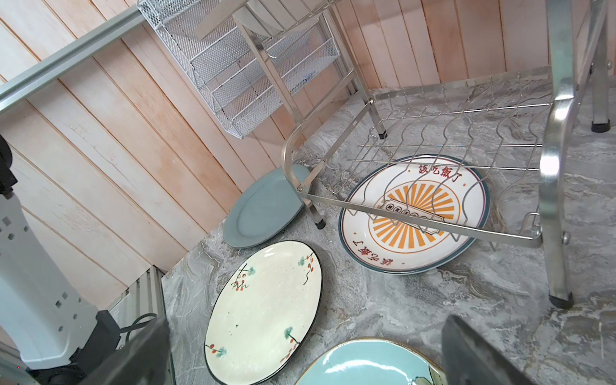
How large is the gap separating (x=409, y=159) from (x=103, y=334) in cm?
50.6

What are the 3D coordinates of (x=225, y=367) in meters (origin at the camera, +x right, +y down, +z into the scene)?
(-0.109, 0.214, 0.382)

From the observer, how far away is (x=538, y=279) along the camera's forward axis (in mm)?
277

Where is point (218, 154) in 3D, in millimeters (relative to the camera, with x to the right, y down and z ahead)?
(-245, -100, 756)

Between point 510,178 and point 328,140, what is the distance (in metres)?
0.422

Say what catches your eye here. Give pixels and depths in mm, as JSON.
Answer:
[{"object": "grey plate", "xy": [261, 213], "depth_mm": 615}, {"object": "dish rack", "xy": [553, 170], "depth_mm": 194}]

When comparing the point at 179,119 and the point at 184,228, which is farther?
the point at 184,228

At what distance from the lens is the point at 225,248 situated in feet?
2.025

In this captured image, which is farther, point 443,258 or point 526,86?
point 526,86

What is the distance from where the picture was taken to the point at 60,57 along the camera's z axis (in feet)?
1.715

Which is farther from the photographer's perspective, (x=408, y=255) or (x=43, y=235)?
(x=43, y=235)

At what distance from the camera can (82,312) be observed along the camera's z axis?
341 millimetres

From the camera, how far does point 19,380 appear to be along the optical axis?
61.2cm

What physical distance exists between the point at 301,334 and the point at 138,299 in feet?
1.593

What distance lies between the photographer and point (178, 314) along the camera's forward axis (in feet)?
1.769

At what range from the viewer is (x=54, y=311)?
12.17 inches

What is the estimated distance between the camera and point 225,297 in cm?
48.1

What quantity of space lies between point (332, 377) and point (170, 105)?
2.082 feet
